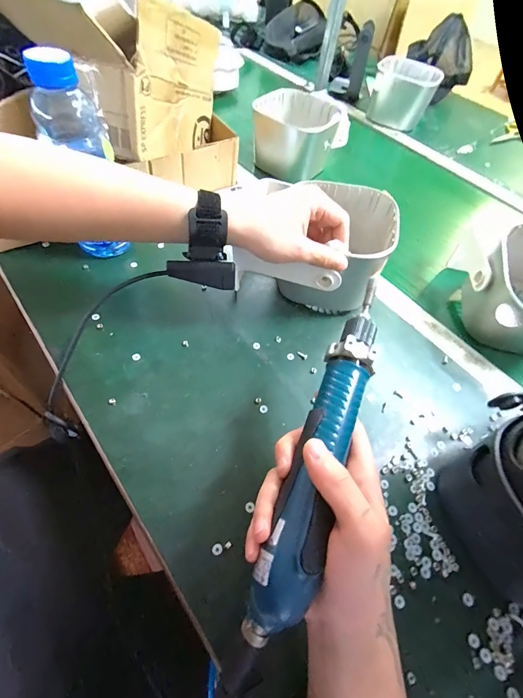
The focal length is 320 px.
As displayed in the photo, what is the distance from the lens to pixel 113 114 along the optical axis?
427 mm

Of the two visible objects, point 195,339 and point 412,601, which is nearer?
point 412,601

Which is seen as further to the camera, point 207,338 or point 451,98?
point 451,98

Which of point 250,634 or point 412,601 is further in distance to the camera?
point 412,601

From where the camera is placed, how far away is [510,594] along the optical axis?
281 millimetres

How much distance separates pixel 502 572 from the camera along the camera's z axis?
11.24 inches

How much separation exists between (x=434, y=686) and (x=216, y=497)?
21.6cm

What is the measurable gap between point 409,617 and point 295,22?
4.720 feet

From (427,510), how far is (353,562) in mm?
174

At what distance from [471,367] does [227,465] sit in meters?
0.33

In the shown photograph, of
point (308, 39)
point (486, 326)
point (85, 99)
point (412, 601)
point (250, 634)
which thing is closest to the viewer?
point (250, 634)

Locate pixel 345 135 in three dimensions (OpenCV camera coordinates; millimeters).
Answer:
(187, -477, 725)

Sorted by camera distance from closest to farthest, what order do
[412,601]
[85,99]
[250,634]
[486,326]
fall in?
[250,634]
[412,601]
[85,99]
[486,326]

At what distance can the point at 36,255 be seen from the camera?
439mm

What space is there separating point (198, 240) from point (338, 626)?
319 mm

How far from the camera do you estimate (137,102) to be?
0.41 m

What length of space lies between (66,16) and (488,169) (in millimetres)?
836

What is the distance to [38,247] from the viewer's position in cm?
44.6

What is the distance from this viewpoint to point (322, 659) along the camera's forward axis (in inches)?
7.82

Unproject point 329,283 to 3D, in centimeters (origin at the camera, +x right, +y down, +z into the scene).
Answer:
(7.9, -7.6, 37.6)

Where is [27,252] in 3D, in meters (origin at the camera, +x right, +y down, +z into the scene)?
(-0.316, -0.131, 0.438)

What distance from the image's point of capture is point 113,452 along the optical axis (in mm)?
310

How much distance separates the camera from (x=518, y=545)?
0.29 metres
